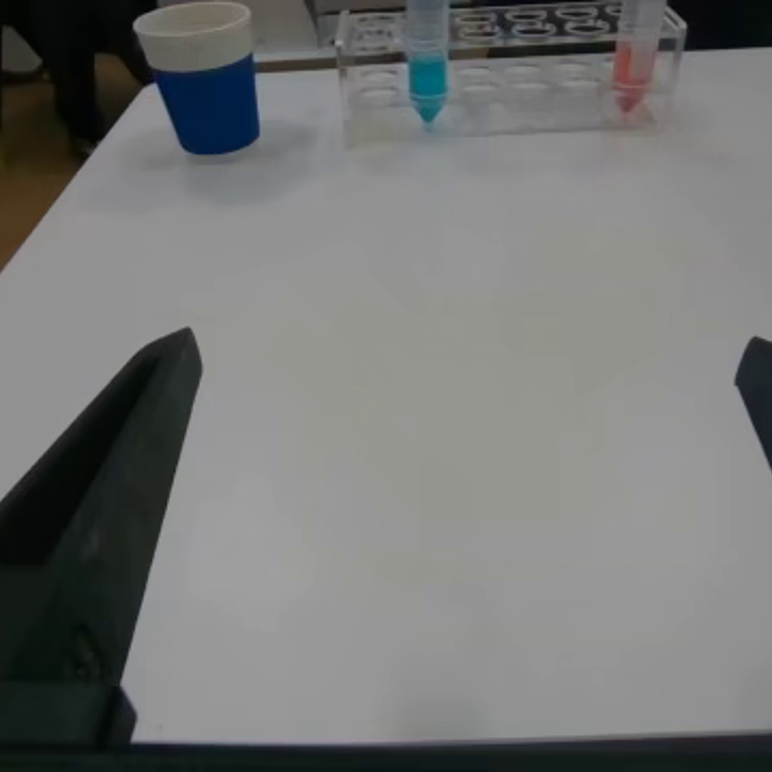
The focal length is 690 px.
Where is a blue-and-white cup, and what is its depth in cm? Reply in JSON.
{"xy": [209, 88], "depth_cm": 46.1}
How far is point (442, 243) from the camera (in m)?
0.410
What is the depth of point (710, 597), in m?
0.237
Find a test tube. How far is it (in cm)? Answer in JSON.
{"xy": [427, 104], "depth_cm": 49.8}
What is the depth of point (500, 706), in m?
0.214
